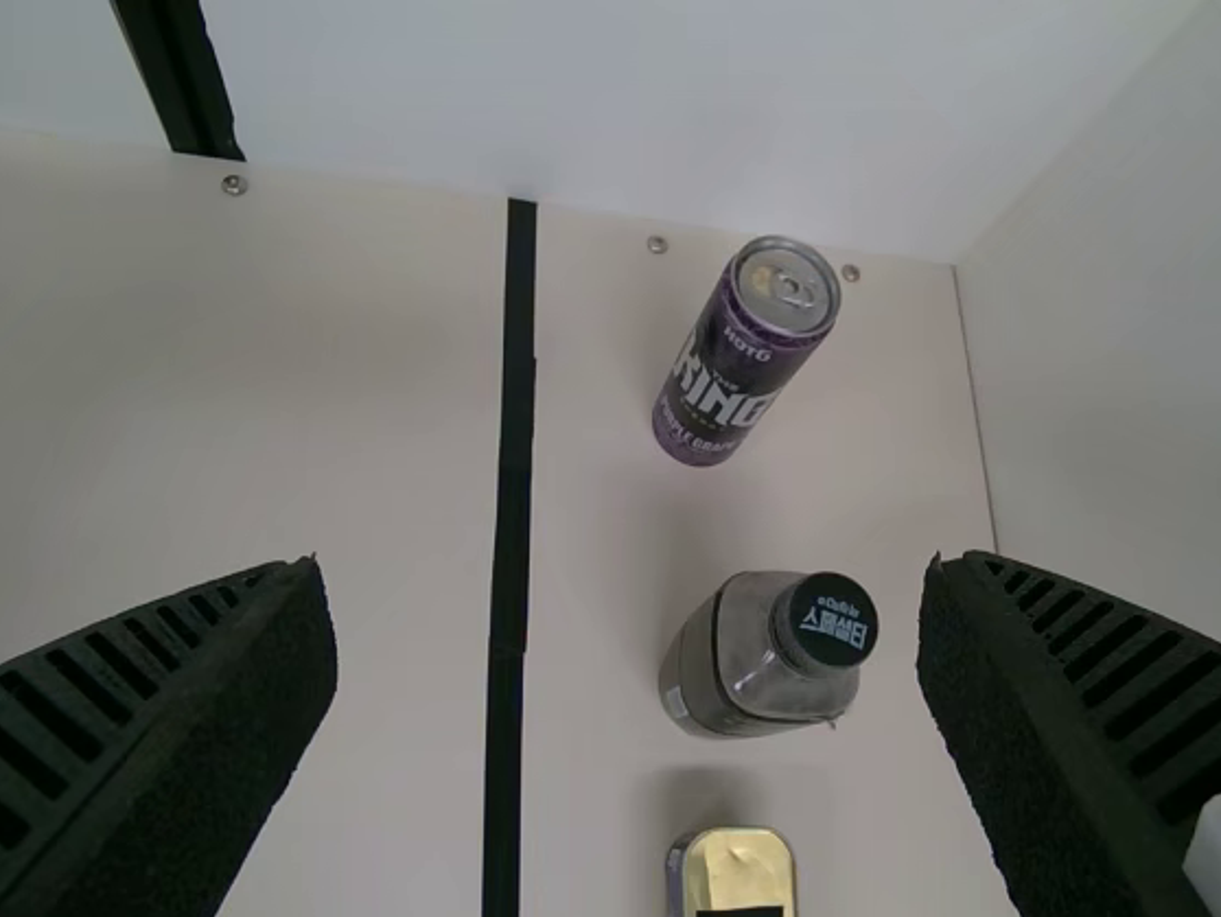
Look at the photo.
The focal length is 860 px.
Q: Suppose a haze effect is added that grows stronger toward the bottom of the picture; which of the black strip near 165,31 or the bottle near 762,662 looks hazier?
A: the bottle
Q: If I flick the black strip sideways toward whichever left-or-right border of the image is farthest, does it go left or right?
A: right
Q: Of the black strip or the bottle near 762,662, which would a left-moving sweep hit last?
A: the black strip
